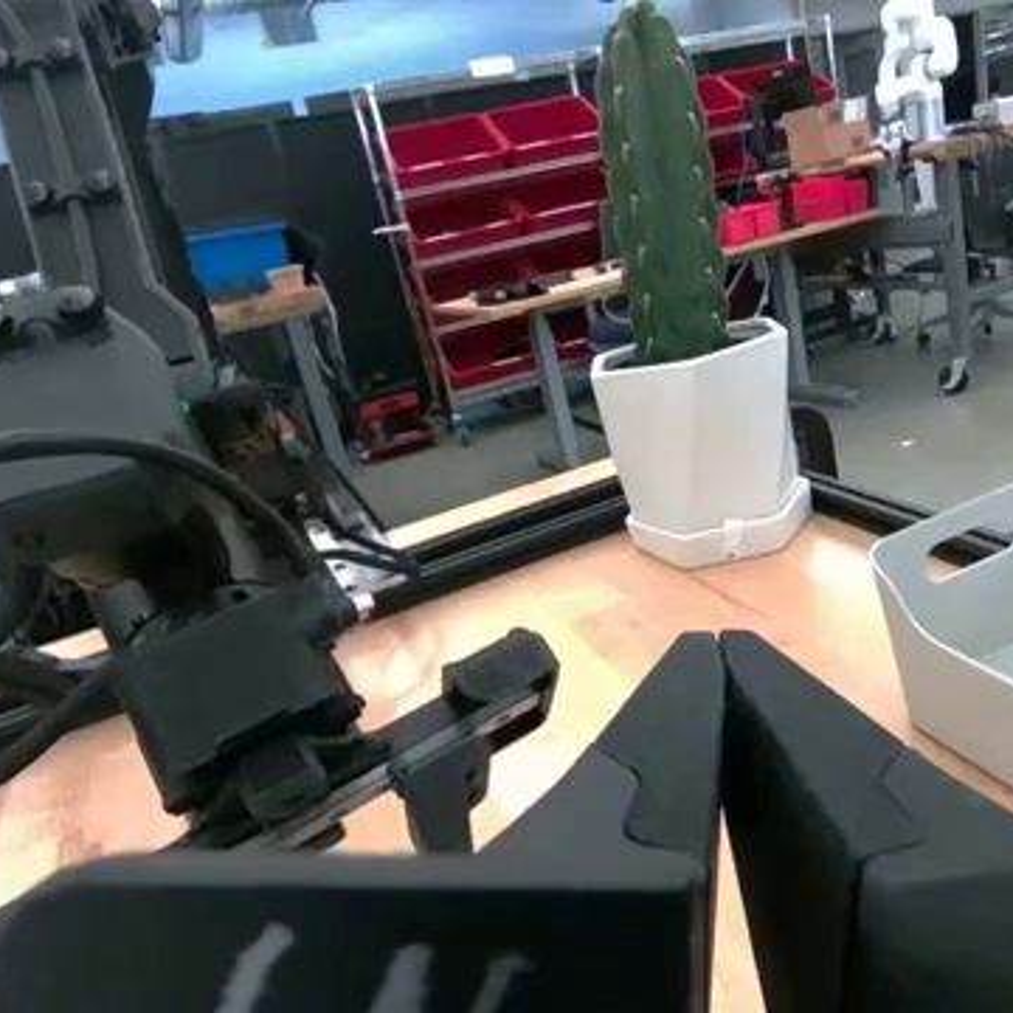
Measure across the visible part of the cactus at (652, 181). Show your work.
Actual size ~ 6.4 cm
Edges: (609, 188), (712, 173)
Size in the image = sqrt((712 - 609)**2 + (188 - 173)**2) = 104 px
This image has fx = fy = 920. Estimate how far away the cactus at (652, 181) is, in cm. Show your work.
Depth = focal length * actual size / size in the image = 920 * 6.4 / 104 = 56.6 cm
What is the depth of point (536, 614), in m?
0.577
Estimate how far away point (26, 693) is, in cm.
54.1
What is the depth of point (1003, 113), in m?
3.426
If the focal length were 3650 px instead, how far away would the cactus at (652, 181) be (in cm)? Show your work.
Depth = focal length * actual size / size in the image = 3650 * 6.4 / 104 = 224.6 cm
